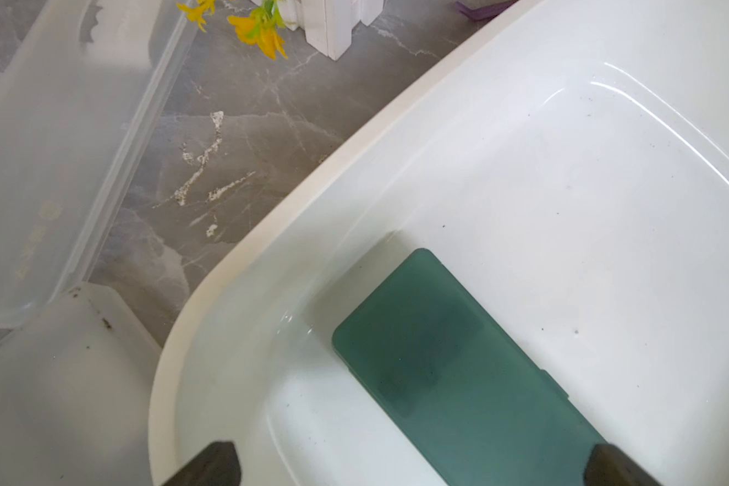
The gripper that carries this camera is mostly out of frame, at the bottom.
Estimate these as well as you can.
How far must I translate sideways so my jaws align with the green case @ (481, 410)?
Right by 3.8cm
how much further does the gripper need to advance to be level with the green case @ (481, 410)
6.9cm
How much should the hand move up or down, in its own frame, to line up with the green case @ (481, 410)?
Down by 5.9cm
